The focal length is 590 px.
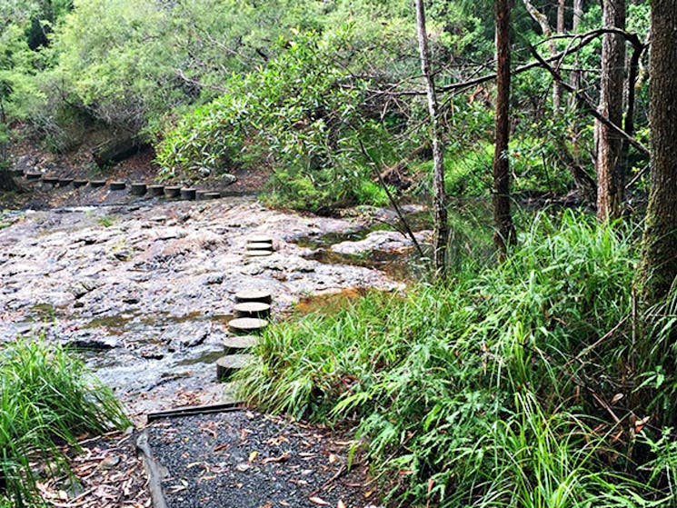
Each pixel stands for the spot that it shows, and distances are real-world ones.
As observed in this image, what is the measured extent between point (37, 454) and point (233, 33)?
14.7 metres

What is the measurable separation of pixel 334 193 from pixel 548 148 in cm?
841

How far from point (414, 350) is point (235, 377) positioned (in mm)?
1682

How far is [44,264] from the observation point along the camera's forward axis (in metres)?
9.66

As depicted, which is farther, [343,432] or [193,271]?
[193,271]

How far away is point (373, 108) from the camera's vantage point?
567 cm

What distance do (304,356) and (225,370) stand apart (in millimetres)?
932

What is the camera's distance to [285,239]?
10.9 m

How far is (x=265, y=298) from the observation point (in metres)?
6.21

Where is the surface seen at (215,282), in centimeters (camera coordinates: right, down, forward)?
(-167, 38, 808)

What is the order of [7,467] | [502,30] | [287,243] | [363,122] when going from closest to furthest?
1. [7,467]
2. [502,30]
3. [363,122]
4. [287,243]

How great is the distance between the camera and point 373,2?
15.2 metres

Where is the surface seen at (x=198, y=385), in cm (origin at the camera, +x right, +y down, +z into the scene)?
(-118, 111, 499)

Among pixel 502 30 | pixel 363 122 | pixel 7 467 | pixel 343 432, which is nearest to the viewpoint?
pixel 7 467

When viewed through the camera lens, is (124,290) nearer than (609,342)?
No

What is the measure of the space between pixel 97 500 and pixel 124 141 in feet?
62.8

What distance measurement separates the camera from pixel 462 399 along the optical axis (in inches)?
113

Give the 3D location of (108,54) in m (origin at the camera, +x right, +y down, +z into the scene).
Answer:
(-7.23, -6.26, 18.64)

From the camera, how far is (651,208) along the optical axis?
267cm

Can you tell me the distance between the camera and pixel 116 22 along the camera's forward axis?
18.8 m

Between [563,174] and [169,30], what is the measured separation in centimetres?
1418

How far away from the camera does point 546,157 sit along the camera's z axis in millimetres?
4812

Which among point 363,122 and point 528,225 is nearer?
point 528,225
